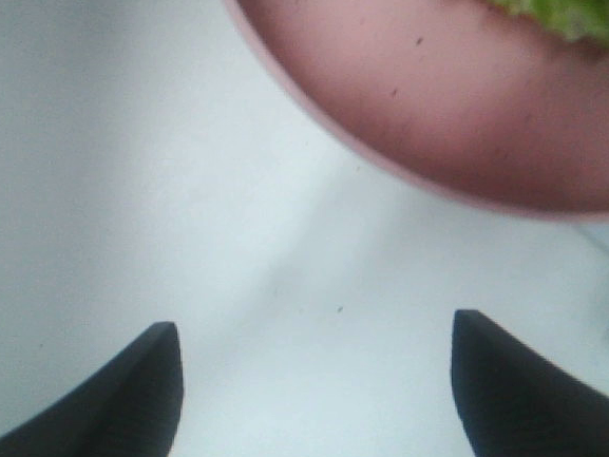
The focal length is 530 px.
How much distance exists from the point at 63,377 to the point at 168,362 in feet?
0.473

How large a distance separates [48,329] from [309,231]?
0.379 feet

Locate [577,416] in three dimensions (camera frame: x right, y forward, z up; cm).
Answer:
(3.9, 7.5, -2.6)

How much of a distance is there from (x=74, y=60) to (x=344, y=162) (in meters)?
0.113

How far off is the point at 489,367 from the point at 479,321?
0.012 m

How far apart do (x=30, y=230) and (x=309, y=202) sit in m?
0.114

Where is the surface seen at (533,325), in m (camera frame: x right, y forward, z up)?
(0.098, 0.227, -0.041)

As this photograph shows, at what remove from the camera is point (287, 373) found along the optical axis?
0.228 m

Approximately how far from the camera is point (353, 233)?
0.220 metres

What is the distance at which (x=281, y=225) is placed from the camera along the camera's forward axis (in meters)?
0.219

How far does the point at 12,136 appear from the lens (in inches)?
8.36

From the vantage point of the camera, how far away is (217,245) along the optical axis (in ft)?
0.719

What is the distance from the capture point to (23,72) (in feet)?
0.684

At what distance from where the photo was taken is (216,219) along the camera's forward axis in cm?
21.8

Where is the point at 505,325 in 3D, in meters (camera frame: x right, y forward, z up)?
(0.086, 0.227, -0.041)

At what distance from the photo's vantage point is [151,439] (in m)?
0.098

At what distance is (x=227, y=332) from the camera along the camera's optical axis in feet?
0.737

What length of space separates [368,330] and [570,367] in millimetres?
89
